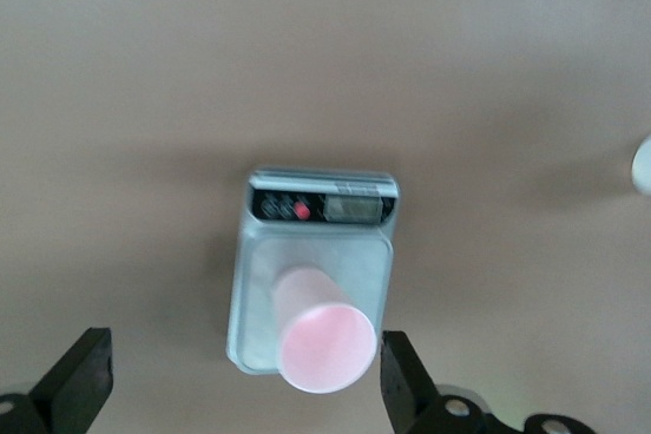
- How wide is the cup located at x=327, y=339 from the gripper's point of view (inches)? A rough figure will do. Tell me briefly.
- The estimated width of the cup located at x=327, y=339 is 3 in.
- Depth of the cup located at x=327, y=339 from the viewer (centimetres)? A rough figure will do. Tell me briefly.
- From the lens, the cup located at x=327, y=339 is about 34 cm away.
